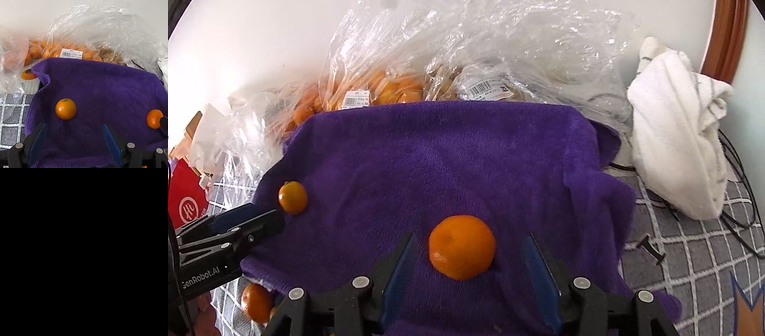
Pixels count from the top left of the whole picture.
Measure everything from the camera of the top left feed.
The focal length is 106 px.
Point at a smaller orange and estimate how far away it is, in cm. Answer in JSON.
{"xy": [65, 109], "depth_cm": 15.7}
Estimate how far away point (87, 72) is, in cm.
23.8
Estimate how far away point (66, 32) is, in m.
0.254
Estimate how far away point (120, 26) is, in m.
0.262
